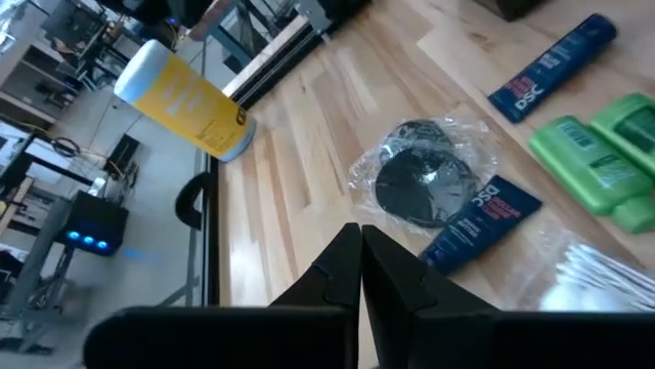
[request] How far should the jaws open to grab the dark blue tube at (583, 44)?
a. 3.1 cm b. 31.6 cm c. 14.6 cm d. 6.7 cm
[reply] a.
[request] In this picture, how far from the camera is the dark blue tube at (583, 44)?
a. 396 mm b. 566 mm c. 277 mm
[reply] c.
